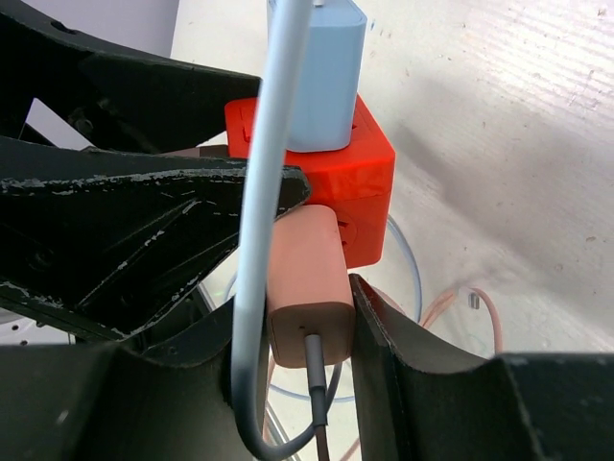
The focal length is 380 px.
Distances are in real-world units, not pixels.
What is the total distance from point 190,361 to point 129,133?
5.07 inches

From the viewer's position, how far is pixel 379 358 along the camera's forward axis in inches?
3.10

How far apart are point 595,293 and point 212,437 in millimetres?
177

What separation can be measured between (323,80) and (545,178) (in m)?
0.129

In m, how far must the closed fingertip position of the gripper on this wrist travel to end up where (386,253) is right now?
0.120

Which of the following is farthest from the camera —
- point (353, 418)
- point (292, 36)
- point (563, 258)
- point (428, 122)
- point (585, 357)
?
point (353, 418)

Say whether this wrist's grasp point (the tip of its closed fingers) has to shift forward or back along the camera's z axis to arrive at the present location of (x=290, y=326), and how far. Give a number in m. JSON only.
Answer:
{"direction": "back", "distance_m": 0.039}

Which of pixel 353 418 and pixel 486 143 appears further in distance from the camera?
pixel 353 418

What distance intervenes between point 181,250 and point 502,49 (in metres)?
0.185

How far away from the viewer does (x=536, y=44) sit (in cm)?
17.9

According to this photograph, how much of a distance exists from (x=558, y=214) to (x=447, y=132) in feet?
0.246

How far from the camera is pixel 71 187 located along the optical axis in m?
0.091

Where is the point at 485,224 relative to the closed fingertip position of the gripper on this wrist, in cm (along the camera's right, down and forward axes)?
(9.5, -2.5, 5.5)

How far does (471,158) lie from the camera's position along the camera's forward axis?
20.8 centimetres

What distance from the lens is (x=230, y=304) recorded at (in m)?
0.107

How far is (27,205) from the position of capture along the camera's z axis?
0.091m

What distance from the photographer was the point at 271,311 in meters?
0.107

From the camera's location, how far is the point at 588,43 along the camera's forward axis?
164mm

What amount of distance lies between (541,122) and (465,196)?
5.2cm

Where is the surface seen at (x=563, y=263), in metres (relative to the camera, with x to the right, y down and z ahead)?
(0.118, 0.013, 0.177)

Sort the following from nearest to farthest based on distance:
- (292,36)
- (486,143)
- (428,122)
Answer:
(292,36)
(486,143)
(428,122)

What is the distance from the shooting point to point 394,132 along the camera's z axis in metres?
0.246

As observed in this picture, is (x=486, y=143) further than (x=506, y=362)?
Yes

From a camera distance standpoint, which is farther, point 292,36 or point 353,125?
point 353,125

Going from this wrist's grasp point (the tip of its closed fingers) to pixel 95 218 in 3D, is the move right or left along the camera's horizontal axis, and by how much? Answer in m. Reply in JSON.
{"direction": "left", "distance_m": 0.058}

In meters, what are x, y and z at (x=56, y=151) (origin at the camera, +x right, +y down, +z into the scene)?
(-0.065, -0.021, 0.094)

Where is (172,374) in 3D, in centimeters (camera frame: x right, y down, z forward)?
(-1.8, 1.7, 4.7)
